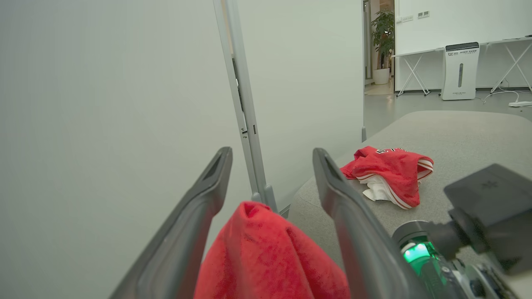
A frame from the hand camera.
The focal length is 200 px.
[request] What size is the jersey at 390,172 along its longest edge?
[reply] 18.1 cm.
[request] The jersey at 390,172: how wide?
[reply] 12.5 cm.
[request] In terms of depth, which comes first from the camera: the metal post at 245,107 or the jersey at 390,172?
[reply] The jersey.
